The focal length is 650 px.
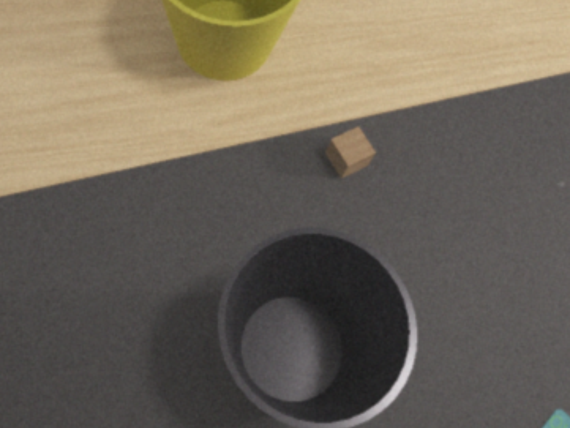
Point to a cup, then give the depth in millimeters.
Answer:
(318, 329), 366 millimeters

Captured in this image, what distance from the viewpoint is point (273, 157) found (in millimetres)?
401

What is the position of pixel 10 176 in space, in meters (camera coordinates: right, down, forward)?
(-0.163, -0.022, 0.374)

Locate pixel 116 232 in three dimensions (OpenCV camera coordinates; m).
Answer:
(-0.098, 0.011, 0.371)

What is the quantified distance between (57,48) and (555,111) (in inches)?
12.99

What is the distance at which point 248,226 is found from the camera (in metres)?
0.384

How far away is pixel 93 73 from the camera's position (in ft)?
1.326

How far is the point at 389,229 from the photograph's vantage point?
396 mm

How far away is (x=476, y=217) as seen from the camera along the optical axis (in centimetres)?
40.7

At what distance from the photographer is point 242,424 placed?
1.140 feet

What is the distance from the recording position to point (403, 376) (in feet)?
0.939

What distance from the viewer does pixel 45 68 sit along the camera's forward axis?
0.400m

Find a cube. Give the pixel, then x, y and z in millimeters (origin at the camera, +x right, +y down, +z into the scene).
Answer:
(349, 152), at (38, -37, 388)
